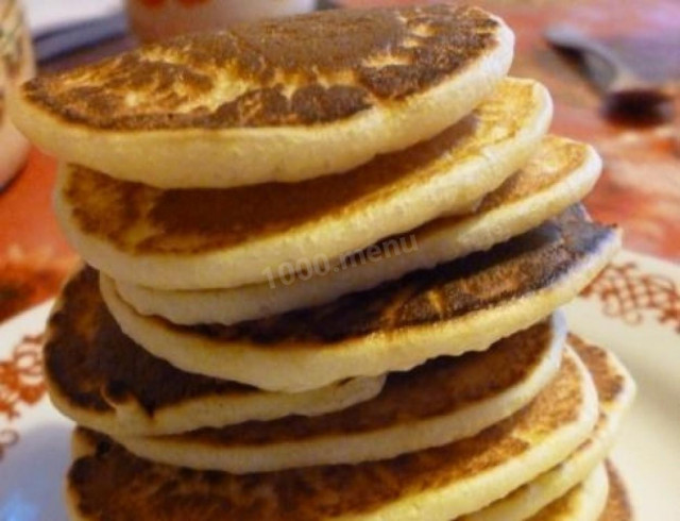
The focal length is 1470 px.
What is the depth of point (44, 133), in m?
0.285
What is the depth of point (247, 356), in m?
0.284
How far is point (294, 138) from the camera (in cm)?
27.0
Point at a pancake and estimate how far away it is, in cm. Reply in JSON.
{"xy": [390, 314], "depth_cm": 28.7}
